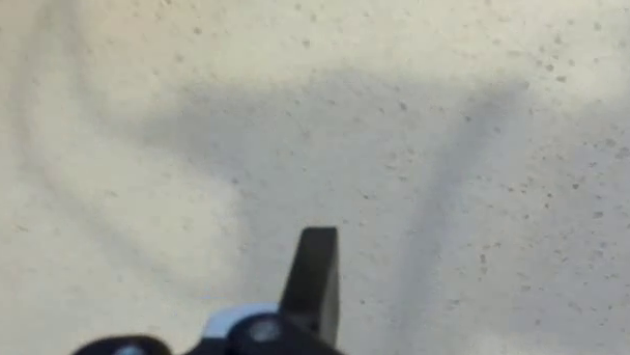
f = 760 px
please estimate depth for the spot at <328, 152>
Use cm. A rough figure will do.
43 centimeters
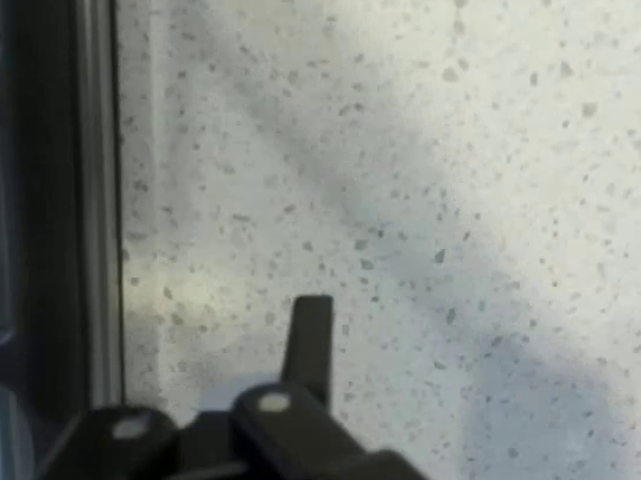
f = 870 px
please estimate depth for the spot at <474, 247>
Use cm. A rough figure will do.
27 centimeters
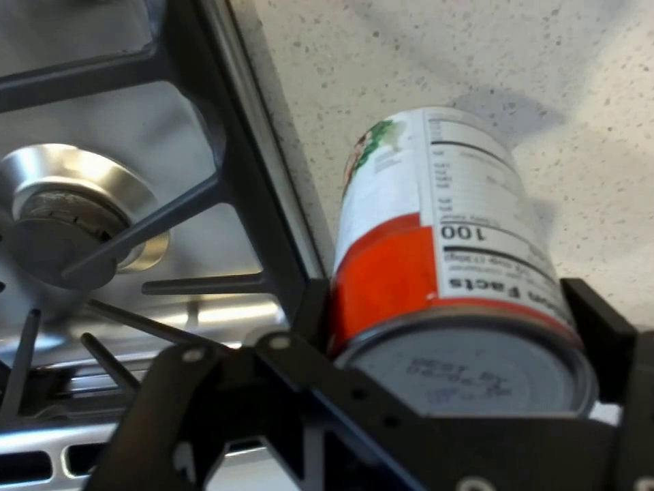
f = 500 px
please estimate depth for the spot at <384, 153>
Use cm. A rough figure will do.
17 centimeters
